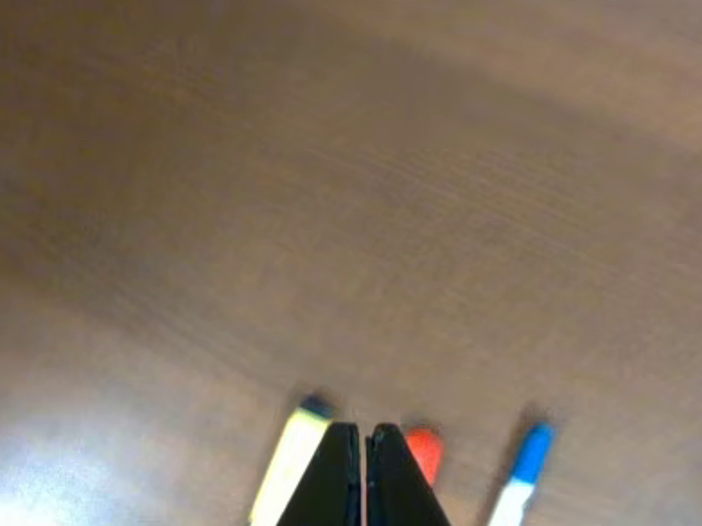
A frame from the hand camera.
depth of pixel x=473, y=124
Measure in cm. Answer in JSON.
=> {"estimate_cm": 39.8}
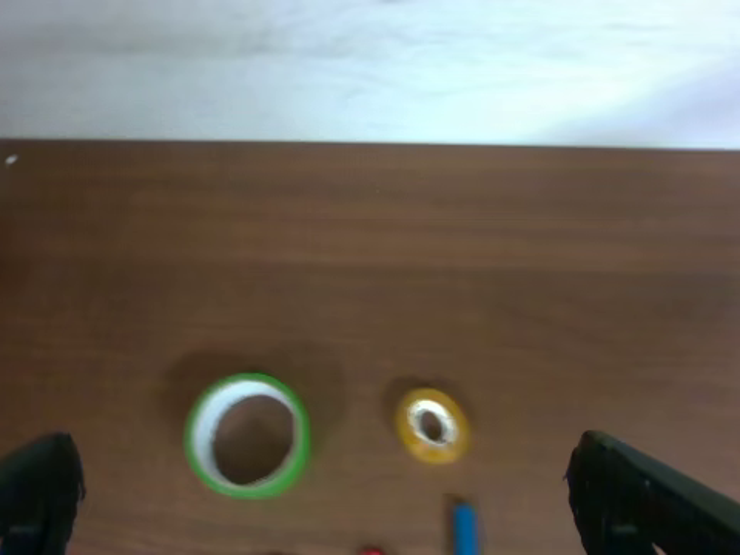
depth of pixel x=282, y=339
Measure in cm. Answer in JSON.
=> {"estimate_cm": 45.3}
